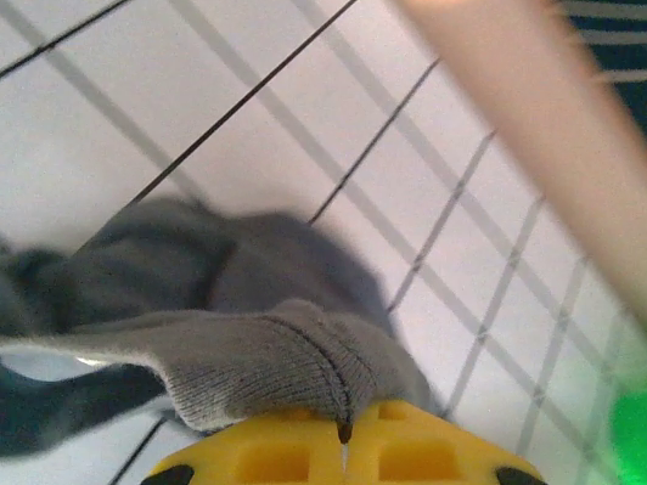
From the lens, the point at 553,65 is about 456 mm away.
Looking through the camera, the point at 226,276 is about 300 mm away.
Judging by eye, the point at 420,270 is 423 mm from the camera.
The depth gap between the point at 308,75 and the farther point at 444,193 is 63 mm.
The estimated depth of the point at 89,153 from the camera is 291 mm.
